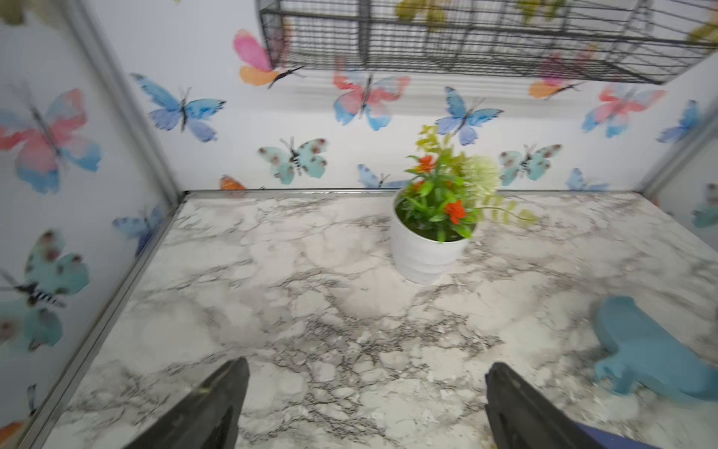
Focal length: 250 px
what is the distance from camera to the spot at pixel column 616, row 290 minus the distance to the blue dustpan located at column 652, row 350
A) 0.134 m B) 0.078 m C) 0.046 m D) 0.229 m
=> B
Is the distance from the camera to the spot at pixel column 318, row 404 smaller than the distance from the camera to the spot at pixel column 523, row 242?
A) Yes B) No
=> A
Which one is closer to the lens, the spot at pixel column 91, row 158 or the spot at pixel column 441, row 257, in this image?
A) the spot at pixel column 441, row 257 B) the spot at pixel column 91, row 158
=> A
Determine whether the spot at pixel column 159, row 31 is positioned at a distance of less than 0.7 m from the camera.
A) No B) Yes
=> B
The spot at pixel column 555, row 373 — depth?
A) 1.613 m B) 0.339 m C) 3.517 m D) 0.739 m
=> B
